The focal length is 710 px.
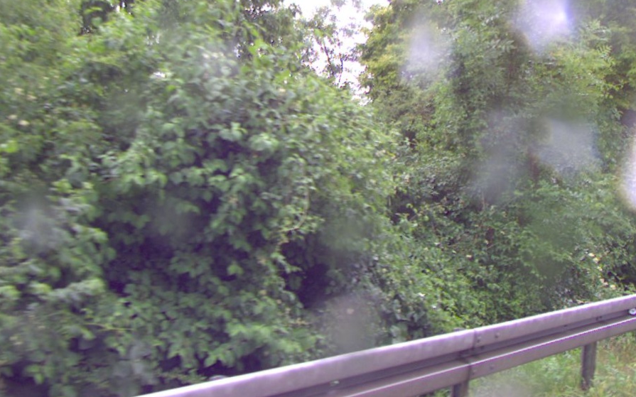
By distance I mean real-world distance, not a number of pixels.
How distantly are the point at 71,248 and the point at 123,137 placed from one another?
126cm

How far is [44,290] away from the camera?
392cm

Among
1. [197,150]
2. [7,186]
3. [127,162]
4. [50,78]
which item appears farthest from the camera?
[50,78]

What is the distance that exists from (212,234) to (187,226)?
278mm

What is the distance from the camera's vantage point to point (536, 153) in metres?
9.02

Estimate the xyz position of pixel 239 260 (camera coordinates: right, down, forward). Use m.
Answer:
(-0.56, 0.42, 4.95)

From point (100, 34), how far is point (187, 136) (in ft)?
3.26

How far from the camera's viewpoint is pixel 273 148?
4.41 metres

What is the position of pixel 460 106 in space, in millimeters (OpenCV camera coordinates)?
(1773, -1130, 9401)

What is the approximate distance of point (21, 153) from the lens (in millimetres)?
4359

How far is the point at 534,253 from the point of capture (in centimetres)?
831

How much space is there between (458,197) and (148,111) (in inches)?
229

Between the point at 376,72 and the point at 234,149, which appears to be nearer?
the point at 234,149

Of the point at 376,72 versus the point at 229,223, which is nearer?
the point at 229,223

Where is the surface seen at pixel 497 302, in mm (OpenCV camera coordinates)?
(1954, 1117, 8243)

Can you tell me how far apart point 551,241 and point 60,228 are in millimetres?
5781

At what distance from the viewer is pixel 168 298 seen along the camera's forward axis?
4.72 meters

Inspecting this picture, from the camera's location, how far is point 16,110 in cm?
424

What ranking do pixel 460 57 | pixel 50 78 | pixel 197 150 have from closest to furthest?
pixel 197 150 → pixel 50 78 → pixel 460 57

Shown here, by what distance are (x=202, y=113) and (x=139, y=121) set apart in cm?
49

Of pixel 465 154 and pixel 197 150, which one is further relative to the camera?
pixel 465 154

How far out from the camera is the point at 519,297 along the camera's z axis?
8.33m

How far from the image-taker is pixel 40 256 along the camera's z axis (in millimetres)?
3743
